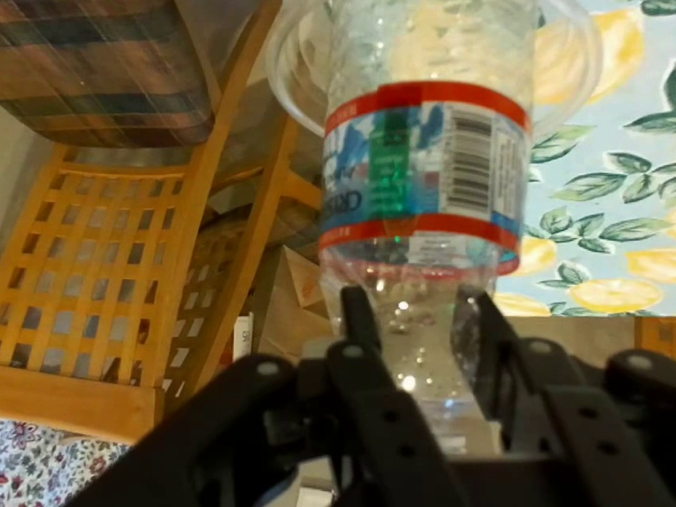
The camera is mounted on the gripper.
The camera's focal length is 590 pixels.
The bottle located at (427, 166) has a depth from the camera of 149 millimeters.
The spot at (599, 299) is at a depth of 613 millimeters.
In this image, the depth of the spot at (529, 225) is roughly 518 millimeters.
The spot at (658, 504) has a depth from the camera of 77 millimeters.
